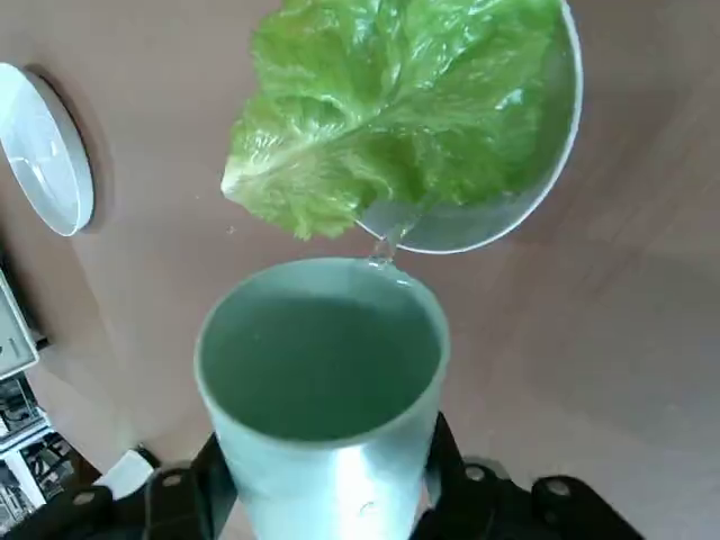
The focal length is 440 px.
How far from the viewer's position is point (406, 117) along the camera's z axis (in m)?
0.167

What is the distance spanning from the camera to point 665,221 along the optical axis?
17.5cm

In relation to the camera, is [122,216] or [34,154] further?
[34,154]

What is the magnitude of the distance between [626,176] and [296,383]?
15.5 cm

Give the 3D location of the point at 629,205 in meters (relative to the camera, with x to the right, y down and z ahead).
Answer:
(0.112, -0.028, 0.180)

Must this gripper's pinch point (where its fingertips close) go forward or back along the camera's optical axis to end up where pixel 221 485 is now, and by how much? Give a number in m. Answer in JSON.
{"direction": "back", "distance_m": 0.035}

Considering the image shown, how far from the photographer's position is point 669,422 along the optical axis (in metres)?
0.203

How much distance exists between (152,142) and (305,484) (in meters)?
0.348

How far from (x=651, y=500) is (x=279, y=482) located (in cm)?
21.9

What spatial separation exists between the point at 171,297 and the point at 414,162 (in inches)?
13.86

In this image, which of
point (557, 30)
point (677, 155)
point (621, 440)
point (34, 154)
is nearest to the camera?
point (557, 30)

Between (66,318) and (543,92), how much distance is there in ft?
2.502

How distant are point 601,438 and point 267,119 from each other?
0.228 m

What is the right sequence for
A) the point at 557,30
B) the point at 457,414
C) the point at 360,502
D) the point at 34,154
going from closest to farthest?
the point at 360,502 < the point at 557,30 < the point at 457,414 < the point at 34,154

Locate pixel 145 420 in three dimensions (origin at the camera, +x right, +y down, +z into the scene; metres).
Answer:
(-0.318, 0.219, 0.638)

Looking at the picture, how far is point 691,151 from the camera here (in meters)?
0.162

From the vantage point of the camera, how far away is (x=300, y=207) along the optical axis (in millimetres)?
213

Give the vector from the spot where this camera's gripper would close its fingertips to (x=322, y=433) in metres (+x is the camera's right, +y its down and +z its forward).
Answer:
(-0.007, 0.008, 0.011)

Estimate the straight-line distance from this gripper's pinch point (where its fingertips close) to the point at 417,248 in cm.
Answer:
8.1

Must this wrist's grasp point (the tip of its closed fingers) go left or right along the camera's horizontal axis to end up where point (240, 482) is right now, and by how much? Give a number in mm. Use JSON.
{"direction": "left", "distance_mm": 23}

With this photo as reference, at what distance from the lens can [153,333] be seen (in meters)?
0.504

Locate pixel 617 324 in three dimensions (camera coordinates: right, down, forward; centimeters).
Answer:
(11.8, 2.4, 20.0)

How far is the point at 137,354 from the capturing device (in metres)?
0.560

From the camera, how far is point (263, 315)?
0.145 metres

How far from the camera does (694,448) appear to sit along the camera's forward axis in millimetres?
200

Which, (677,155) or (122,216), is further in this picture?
(122,216)

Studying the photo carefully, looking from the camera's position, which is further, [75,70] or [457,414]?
[75,70]
